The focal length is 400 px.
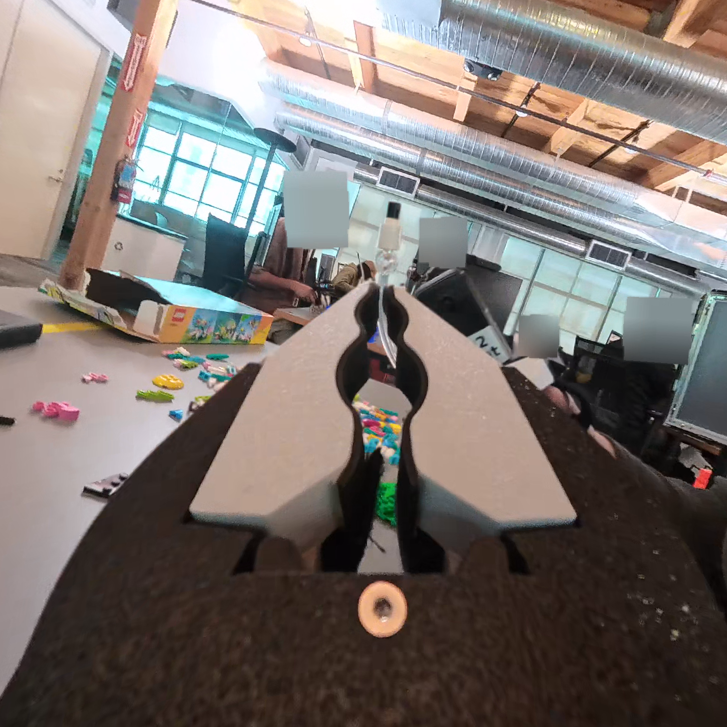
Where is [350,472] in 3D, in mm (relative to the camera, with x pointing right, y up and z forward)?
(-2, -19, 73)

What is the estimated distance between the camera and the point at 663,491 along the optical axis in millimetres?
348

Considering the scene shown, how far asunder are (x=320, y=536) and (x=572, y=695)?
0.04 m

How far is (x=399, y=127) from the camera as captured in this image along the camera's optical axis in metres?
4.56

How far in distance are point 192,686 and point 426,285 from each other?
0.27 m

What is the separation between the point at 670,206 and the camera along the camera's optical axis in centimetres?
446.1

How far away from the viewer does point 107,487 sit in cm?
25.6

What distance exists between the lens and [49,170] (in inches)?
164.47

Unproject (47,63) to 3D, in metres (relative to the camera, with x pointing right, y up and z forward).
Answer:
(-2.983, 2.846, 3.689)

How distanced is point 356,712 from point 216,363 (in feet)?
1.92

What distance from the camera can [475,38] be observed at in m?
2.35

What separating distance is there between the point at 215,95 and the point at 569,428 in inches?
218.49

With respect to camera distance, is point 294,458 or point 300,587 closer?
point 300,587

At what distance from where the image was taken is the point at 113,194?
3.28 m

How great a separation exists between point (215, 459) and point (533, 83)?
5080 millimetres

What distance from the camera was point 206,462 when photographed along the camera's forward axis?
7.5cm

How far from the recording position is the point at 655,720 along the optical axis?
4.4cm

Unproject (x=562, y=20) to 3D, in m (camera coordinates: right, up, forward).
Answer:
(1.184, 2.043, 2.188)

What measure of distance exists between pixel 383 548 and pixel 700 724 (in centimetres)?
27.6
